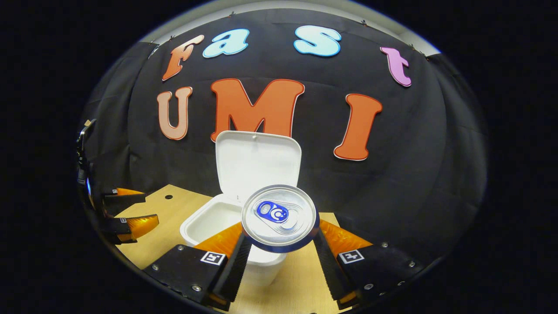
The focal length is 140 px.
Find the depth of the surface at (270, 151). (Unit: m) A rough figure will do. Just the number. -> 0.28
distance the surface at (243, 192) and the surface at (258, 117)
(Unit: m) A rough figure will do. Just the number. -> 0.31
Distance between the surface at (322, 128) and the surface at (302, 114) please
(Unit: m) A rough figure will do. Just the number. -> 0.09
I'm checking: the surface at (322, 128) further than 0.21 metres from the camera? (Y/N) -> Y.
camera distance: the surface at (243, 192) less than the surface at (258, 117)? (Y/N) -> Y.
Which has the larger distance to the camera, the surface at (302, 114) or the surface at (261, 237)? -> surface at (302, 114)
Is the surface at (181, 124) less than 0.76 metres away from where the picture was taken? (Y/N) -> Y.
